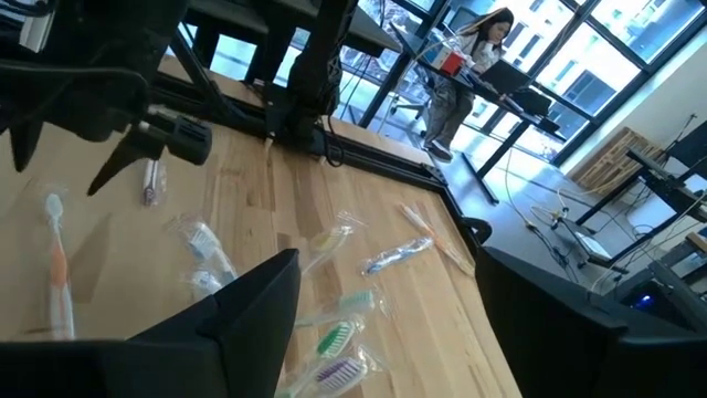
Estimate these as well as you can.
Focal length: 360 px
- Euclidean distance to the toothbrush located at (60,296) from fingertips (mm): 346
